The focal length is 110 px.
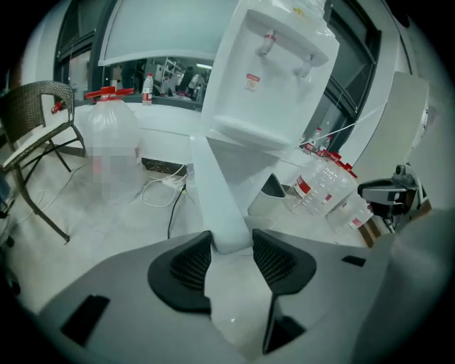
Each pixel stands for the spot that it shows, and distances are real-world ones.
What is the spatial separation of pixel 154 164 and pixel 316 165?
1064 millimetres

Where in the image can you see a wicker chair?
(35, 121)

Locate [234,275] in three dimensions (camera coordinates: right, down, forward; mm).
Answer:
(23, 401, 367)

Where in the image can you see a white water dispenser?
[267,79]

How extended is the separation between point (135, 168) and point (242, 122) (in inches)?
20.87

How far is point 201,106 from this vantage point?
66.5cm

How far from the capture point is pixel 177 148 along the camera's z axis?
560 millimetres

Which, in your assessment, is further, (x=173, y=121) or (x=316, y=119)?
(x=316, y=119)

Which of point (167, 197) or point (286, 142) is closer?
point (286, 142)

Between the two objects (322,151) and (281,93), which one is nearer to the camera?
(281,93)

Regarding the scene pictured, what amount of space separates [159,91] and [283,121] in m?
0.849

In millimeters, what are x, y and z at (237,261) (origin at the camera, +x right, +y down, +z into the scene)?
(37, 360, 414)

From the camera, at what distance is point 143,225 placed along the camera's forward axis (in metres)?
0.379

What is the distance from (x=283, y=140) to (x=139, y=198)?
0.678 metres

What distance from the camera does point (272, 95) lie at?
0.233 metres

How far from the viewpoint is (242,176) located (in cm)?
42.7

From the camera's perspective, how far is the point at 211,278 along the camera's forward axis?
33.6cm

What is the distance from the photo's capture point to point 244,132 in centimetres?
25.4

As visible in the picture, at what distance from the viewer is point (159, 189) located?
53.8cm
